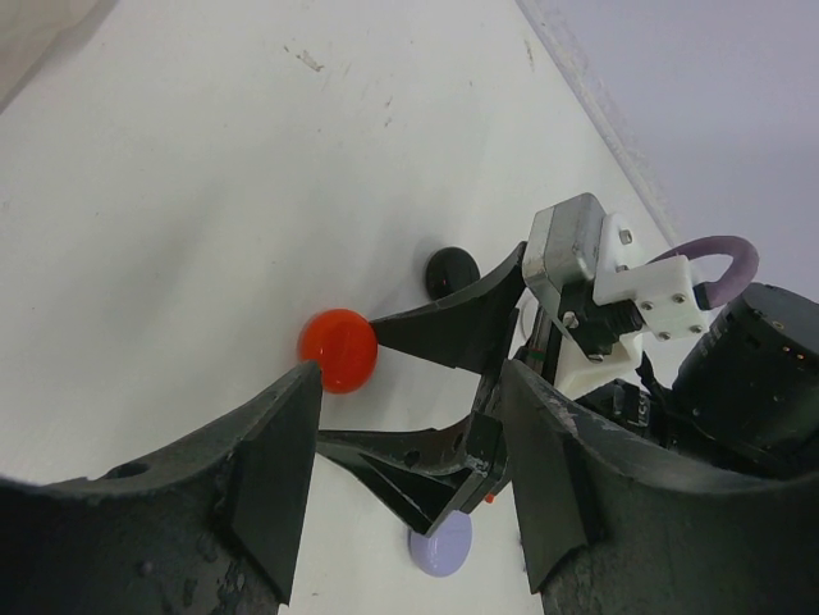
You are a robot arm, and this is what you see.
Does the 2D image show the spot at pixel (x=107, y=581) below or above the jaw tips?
below
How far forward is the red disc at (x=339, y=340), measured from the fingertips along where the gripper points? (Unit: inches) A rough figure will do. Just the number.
3
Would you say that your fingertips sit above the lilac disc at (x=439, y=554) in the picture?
yes
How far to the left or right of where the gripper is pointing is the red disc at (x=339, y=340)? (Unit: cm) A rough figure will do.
left 4
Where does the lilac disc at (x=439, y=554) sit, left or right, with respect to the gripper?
right
